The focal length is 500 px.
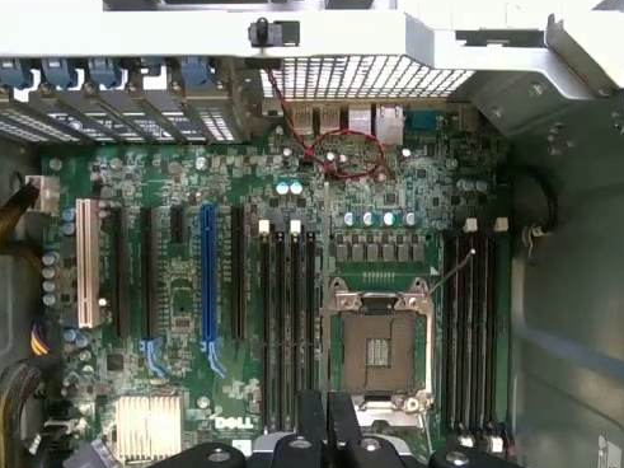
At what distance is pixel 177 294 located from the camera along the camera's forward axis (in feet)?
1.118

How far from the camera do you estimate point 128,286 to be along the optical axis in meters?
0.338

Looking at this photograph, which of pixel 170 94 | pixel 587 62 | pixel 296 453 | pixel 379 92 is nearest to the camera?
pixel 296 453

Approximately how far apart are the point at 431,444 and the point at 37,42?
1.089 ft

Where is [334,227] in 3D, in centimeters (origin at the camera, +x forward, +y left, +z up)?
(34.6, -1.5, 0.4)

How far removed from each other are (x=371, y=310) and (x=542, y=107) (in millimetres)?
166

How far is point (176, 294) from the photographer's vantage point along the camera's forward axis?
0.341 metres

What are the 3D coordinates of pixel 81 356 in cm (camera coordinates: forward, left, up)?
(33.6, 16.1, -8.6)

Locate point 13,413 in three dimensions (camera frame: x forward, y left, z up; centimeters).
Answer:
(25.6, 16.3, -9.8)

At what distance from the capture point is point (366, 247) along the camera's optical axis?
0.342 m

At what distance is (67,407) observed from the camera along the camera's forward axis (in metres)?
0.333

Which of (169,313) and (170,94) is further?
(169,313)

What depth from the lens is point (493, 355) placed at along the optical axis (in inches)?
13.84

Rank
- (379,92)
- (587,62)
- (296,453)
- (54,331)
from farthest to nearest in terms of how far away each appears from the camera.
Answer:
(54,331) > (379,92) > (587,62) > (296,453)

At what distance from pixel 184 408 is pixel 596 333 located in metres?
0.257

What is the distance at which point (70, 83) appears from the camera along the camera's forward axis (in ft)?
0.724

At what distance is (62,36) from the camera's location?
0.189m

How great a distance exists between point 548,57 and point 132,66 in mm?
180

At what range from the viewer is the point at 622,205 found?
9.53 inches

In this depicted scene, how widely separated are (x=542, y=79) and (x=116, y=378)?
12.22 inches

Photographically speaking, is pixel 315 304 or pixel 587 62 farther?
pixel 315 304

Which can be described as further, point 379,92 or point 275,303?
point 275,303

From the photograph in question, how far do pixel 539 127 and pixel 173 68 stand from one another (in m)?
0.192
